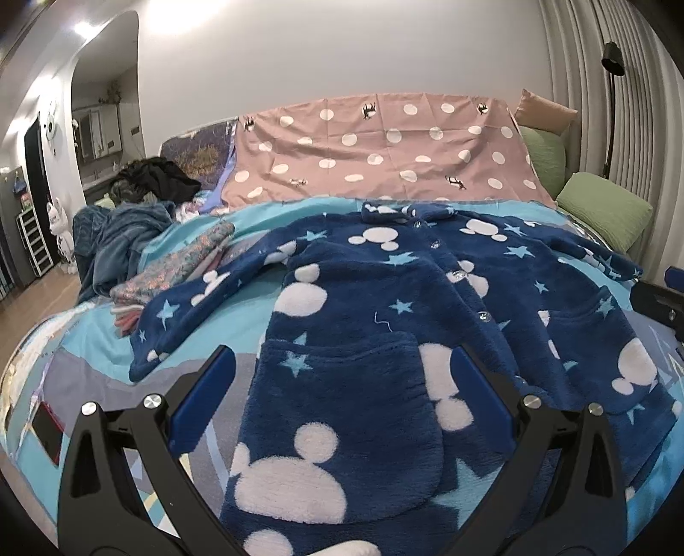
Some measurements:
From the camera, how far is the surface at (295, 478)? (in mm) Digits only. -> 118
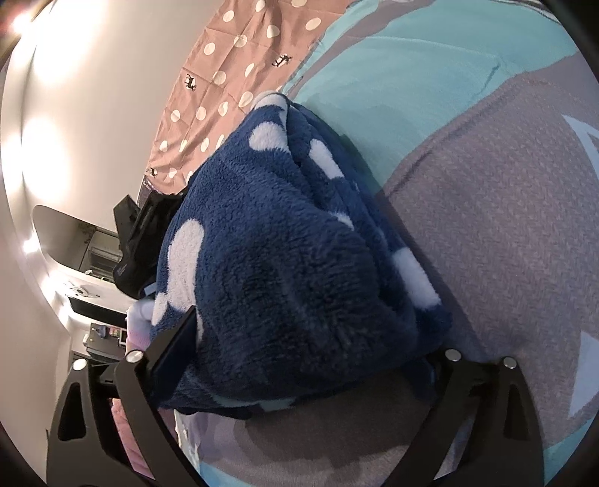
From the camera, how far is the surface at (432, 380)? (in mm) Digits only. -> 73
